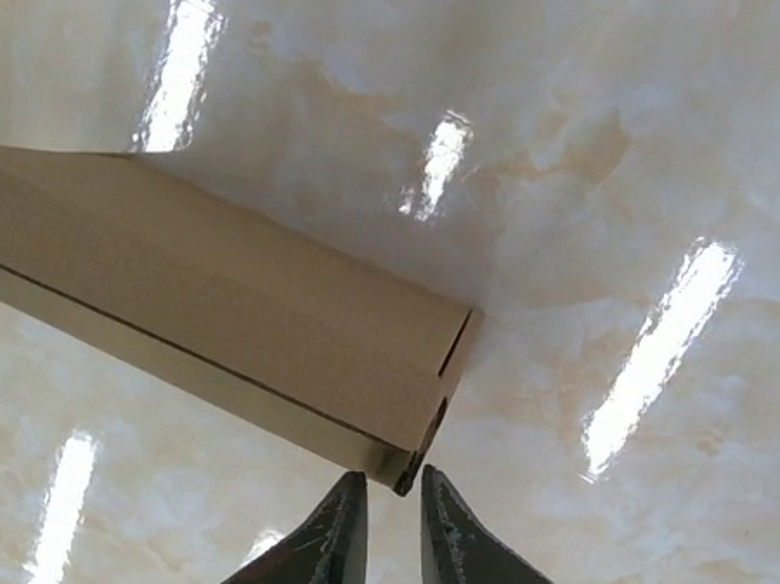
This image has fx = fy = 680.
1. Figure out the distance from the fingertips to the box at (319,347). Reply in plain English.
About 0.035 m from the box.
